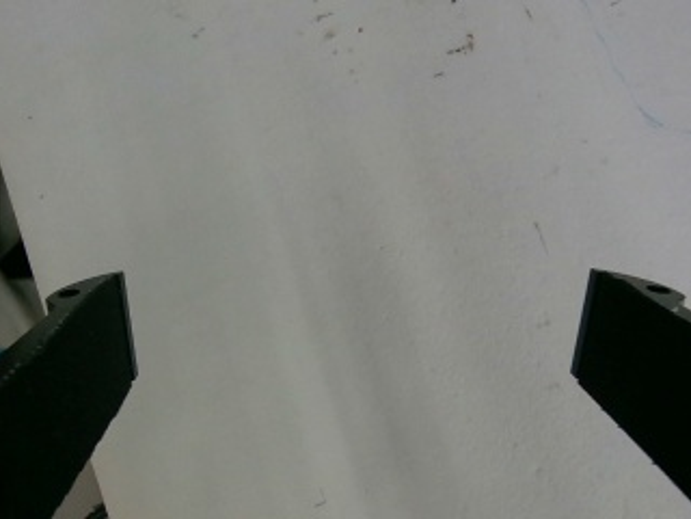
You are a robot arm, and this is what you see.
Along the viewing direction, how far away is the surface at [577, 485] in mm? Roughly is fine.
215
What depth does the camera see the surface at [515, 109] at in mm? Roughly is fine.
228
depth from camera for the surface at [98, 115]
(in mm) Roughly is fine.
231
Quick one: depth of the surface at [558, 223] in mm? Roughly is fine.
224
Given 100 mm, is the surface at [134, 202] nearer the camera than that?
No
